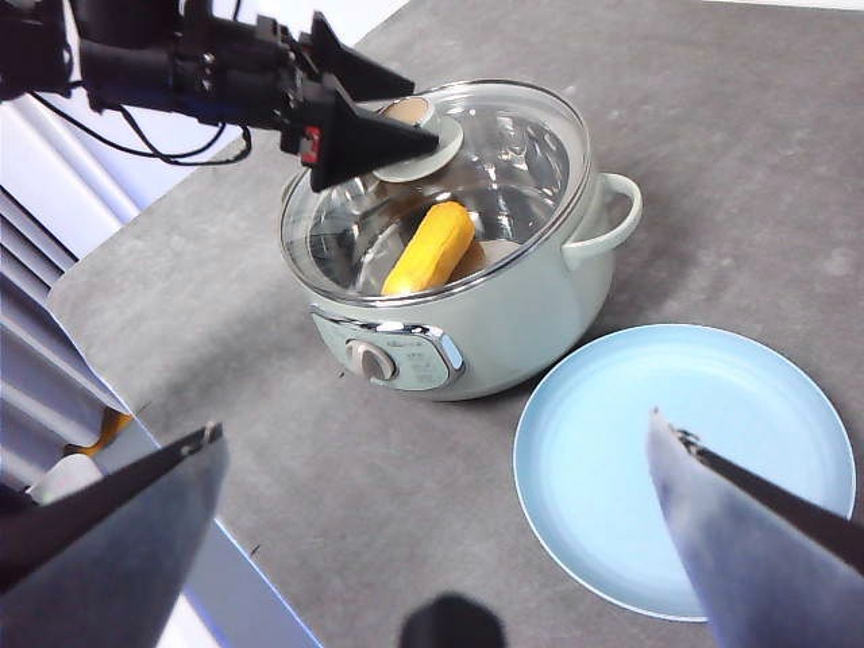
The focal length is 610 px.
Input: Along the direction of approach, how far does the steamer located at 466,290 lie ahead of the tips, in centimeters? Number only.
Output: 24.7
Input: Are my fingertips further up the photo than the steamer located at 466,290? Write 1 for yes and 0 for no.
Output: 0
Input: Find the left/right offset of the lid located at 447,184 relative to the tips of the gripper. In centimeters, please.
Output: right 0.5
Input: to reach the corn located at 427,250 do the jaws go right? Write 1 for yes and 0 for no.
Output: 0
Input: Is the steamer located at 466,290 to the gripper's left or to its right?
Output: right
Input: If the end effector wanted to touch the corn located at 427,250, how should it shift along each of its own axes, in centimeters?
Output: left 1.1, down 5.0 and forward 35.9
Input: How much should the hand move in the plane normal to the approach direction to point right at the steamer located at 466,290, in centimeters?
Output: right 1.6 and down 4.7
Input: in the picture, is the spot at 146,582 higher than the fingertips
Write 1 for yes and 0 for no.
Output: 0
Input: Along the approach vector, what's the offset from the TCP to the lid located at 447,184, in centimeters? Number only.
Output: 44.2
